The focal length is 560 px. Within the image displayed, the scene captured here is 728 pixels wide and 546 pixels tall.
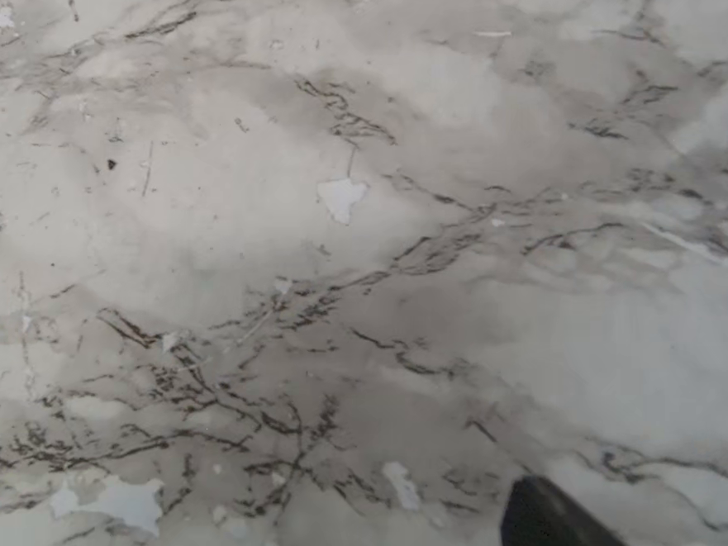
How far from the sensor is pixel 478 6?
206mm

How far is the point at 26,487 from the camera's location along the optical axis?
0.148 metres

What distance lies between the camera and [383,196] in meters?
0.182

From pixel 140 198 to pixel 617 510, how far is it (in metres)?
0.152

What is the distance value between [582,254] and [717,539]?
6.8 cm

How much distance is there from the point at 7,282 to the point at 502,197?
0.160 meters

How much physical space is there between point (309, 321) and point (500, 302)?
2.11 inches

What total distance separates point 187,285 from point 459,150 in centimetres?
9.5

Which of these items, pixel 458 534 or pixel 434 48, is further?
pixel 434 48

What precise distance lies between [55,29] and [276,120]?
0.103 metres

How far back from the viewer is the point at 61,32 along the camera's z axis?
0.195 metres

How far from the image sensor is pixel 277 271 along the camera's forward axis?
172 millimetres

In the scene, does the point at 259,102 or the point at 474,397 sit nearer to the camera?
the point at 474,397

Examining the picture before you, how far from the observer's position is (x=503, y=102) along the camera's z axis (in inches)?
7.65

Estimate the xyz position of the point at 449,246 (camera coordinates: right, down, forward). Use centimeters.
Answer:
(2.4, -0.8, 17.8)

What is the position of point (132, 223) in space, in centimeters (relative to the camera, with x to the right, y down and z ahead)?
(-7.6, -1.5, 17.2)

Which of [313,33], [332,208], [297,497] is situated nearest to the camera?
[297,497]

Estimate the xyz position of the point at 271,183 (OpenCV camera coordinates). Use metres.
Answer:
(-0.031, -0.028, 0.180)

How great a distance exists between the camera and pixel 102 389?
0.516 ft

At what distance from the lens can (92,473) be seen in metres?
0.151

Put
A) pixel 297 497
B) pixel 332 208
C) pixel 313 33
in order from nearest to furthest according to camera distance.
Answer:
pixel 297 497, pixel 332 208, pixel 313 33

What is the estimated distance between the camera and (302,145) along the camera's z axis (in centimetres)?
18.5

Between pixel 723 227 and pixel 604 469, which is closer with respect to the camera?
pixel 604 469
